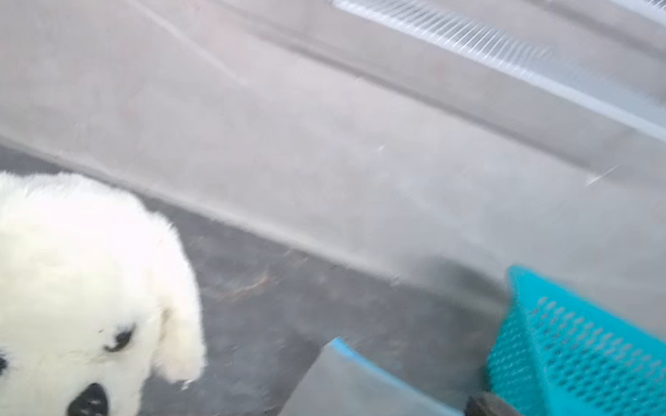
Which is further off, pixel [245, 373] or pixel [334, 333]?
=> pixel [334, 333]
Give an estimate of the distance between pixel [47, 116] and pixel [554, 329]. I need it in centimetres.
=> 61.1
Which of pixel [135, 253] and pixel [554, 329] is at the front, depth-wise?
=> pixel [135, 253]
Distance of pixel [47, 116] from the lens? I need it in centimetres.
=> 51.6
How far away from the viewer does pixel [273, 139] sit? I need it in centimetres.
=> 58.3
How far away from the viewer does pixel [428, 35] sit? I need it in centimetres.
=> 43.3
